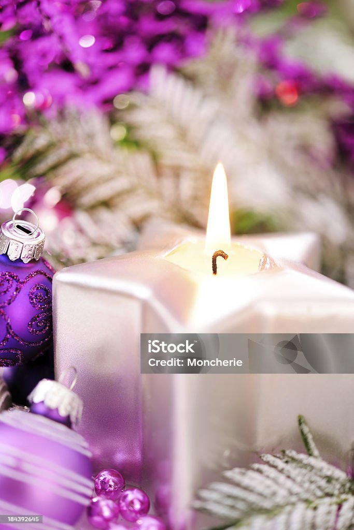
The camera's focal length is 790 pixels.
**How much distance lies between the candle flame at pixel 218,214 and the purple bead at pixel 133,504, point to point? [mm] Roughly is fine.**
83 mm

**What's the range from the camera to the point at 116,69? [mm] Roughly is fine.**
283 mm

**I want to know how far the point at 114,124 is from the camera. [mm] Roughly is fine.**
295 mm

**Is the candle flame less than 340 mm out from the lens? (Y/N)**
Y

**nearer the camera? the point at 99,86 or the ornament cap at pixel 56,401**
The ornament cap at pixel 56,401

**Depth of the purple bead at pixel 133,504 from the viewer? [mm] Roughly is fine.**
199 mm

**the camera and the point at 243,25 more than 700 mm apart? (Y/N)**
N

